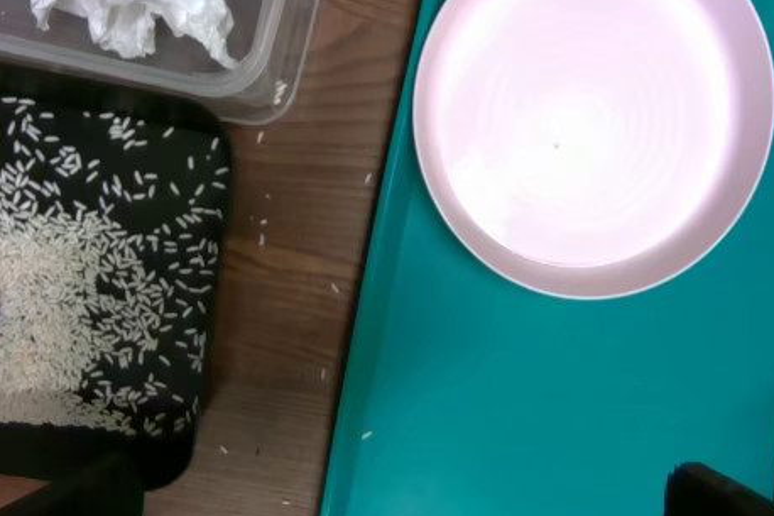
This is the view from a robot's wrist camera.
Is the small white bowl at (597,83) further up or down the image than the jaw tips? Up.
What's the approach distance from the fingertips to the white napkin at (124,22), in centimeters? About 20.0 centimeters.
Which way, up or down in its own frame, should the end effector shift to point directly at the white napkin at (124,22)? Up.
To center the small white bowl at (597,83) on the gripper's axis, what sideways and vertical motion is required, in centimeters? Right: 10.1 centimeters / up: 4.3 centimeters.
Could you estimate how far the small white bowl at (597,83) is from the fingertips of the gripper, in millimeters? About 261 millimeters.
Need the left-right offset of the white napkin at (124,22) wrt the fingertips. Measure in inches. Left: 4.9 inches.
